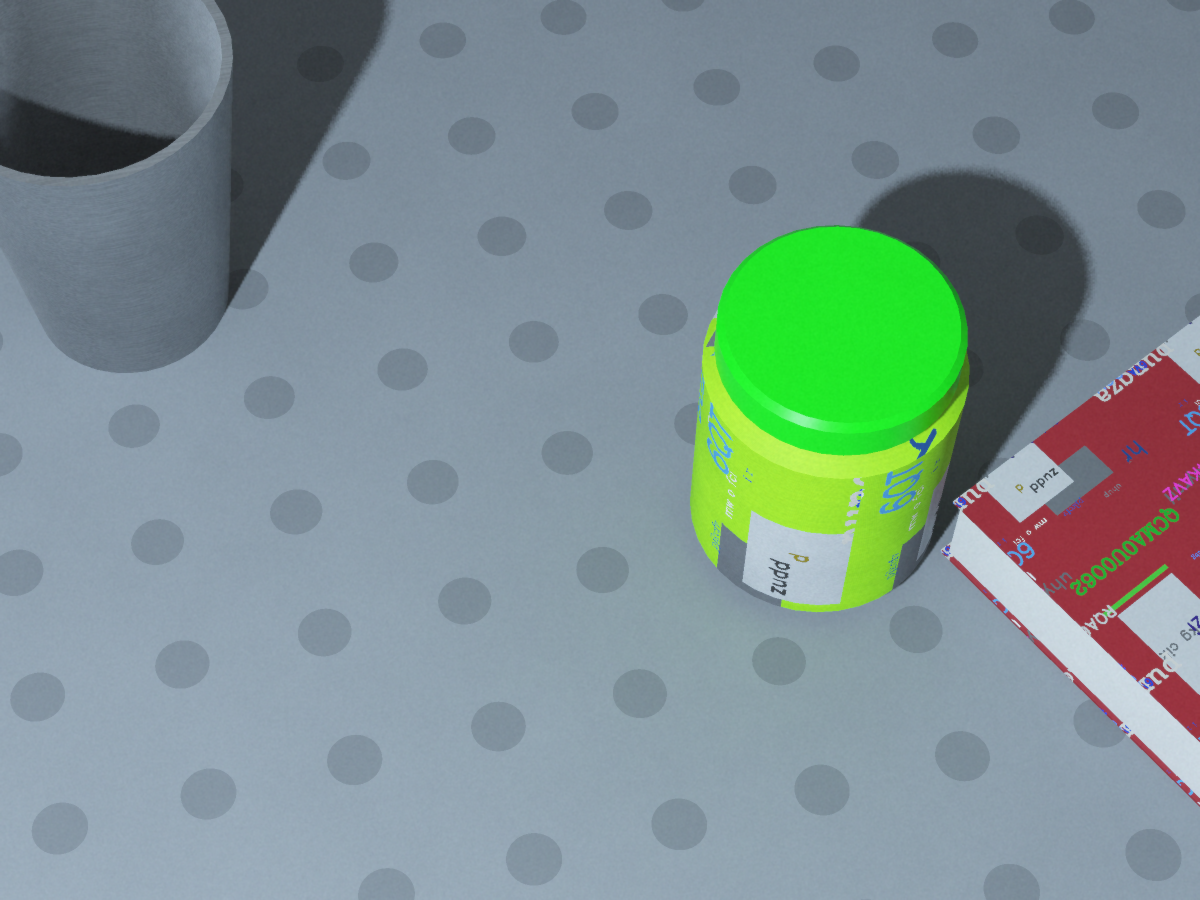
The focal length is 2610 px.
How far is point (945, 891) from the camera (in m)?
0.717
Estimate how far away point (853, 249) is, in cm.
70.5
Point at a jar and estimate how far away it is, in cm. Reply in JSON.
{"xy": [827, 417], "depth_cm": 67.7}
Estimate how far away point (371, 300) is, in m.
0.816
